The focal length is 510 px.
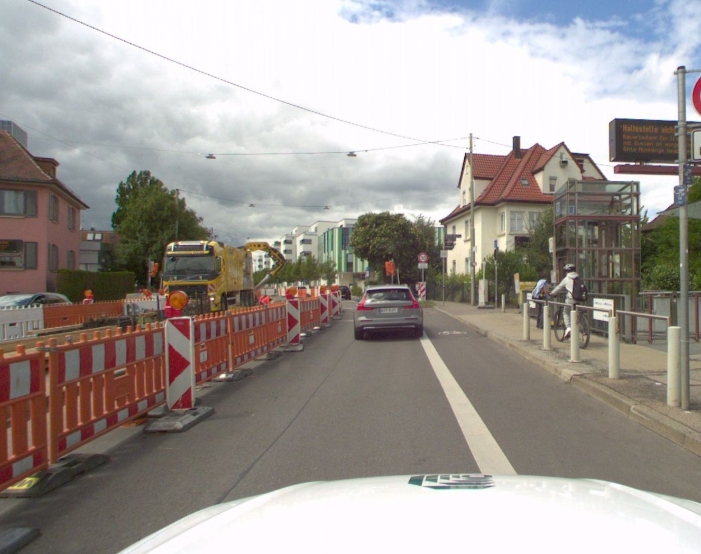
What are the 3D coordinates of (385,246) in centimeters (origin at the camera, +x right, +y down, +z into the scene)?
(298, -236, 4000)

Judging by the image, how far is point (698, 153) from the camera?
4.68m

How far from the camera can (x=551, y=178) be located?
37.6 metres

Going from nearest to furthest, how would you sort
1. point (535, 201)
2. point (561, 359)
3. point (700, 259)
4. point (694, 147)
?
point (694, 147)
point (561, 359)
point (700, 259)
point (535, 201)

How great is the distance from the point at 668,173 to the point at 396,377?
497 cm

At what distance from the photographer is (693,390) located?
5387 mm

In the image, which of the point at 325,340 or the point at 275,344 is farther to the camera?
the point at 325,340

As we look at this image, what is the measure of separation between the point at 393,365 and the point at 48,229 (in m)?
30.2

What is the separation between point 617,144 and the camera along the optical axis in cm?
638

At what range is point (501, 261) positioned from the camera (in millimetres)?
27852

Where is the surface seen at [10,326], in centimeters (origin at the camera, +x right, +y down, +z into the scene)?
(-814, 121, 1440)

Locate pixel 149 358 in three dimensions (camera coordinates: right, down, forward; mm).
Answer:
(-2175, 900, 6264)

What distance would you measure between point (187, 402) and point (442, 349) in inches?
231

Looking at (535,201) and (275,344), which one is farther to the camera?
(535,201)

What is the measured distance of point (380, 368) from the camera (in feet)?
29.3

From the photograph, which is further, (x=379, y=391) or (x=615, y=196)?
(x=615, y=196)

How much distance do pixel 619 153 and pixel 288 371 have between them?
20.7 feet

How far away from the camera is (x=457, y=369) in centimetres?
834

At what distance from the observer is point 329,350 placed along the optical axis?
11.7 meters

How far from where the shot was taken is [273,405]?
669cm

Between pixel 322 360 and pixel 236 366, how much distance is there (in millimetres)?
1821

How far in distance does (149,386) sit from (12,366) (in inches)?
146

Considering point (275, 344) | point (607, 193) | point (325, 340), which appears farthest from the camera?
point (607, 193)
